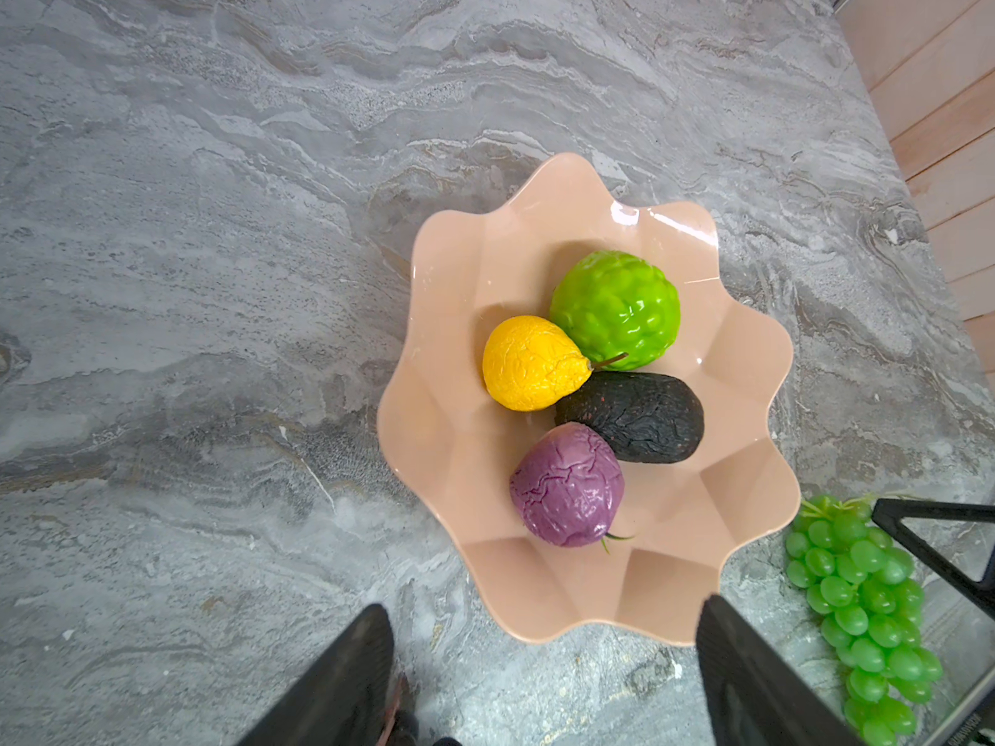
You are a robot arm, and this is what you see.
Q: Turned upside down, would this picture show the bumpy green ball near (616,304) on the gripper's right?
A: No
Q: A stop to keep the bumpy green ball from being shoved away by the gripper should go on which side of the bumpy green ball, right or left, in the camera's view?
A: Right
